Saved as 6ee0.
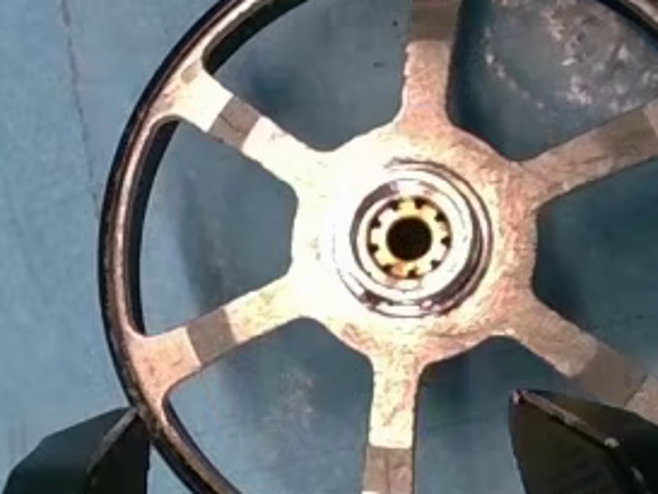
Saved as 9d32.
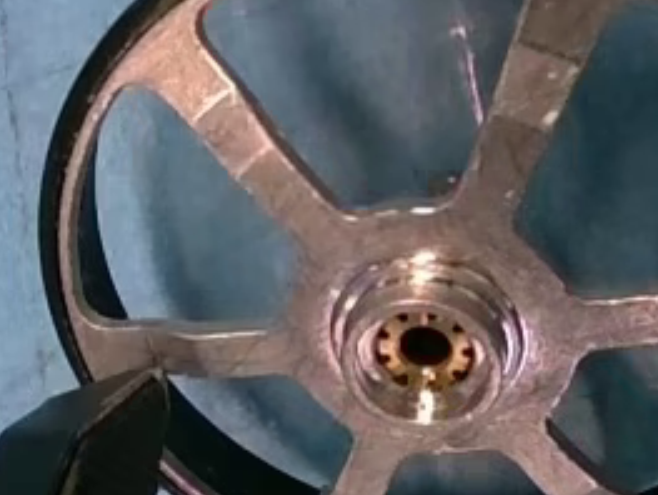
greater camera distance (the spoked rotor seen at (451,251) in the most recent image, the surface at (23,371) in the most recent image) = surface at (23,371) in the most recent image
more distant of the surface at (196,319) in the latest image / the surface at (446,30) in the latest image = surface at (196,319) in the latest image
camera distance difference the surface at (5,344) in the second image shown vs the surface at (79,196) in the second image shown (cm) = 4
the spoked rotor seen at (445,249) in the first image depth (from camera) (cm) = 12
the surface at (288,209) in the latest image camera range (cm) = 10
